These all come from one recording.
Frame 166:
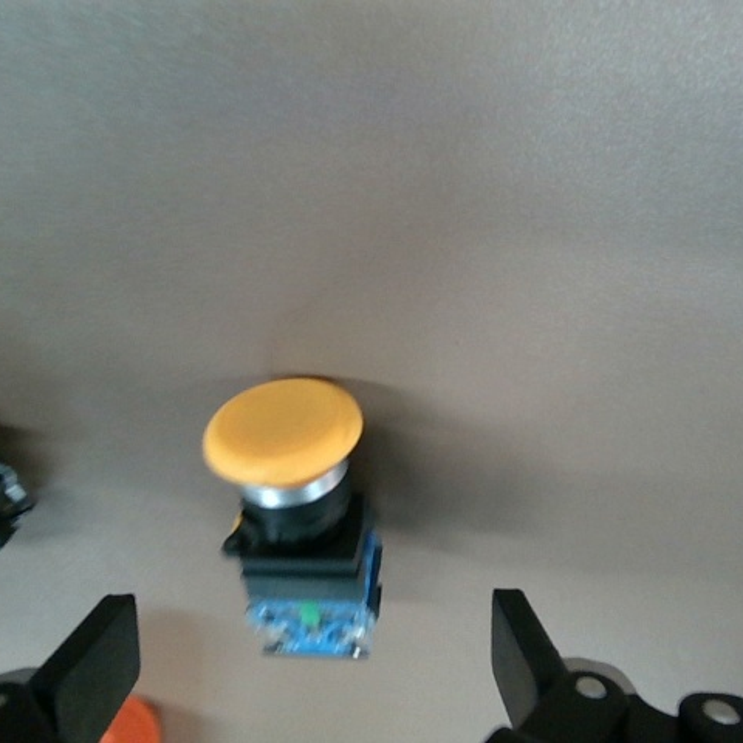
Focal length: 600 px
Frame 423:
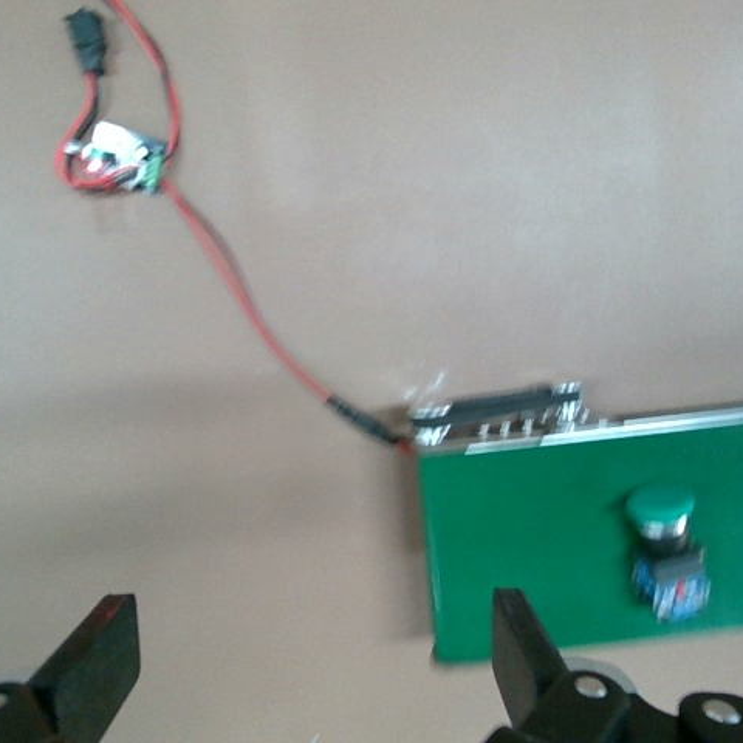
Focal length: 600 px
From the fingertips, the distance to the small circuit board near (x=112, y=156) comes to 14 inches.
